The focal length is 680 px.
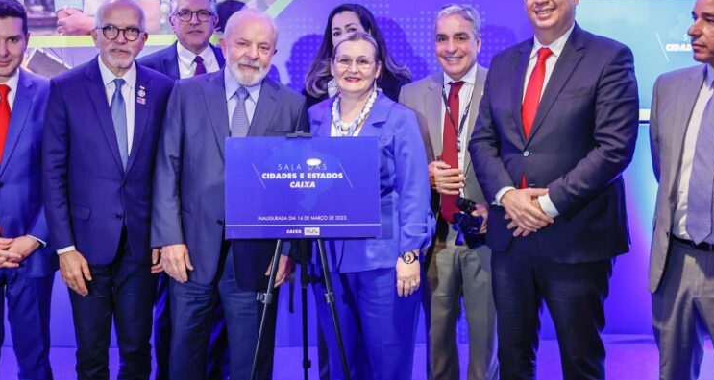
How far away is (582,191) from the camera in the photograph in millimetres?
2869

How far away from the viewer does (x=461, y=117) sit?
3.75 m

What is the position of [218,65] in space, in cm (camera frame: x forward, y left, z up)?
(440, 90, 81)

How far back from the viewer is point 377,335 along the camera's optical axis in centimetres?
327

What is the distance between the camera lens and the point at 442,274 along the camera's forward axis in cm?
379

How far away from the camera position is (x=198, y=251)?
3.17 meters

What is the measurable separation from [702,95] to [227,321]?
93.5 inches

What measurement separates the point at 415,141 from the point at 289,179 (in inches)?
28.6

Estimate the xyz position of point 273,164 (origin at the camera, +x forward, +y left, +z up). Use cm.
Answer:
(285, 35, 11)

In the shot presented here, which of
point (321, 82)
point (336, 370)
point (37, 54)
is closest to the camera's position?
point (336, 370)

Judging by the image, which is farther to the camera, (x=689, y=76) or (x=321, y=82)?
(x=321, y=82)

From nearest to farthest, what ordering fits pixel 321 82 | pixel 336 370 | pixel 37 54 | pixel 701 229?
pixel 701 229, pixel 336 370, pixel 321 82, pixel 37 54

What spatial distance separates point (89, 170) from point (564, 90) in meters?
2.19

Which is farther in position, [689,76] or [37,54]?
[37,54]

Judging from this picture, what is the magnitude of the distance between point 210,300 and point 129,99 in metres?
1.06

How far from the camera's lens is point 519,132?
3062 millimetres

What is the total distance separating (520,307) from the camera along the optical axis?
314 cm

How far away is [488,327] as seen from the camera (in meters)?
3.74

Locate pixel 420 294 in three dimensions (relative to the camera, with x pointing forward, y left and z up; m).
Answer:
(3.43, -0.32, -0.53)

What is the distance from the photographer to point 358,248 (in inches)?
127

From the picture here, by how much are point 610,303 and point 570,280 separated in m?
2.89

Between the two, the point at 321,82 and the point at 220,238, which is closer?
the point at 220,238

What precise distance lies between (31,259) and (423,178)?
1949mm
